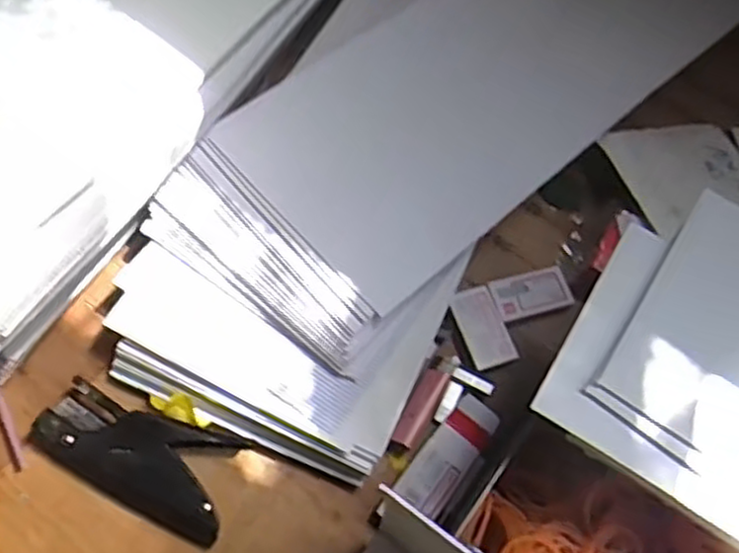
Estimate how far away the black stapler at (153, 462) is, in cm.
51.2
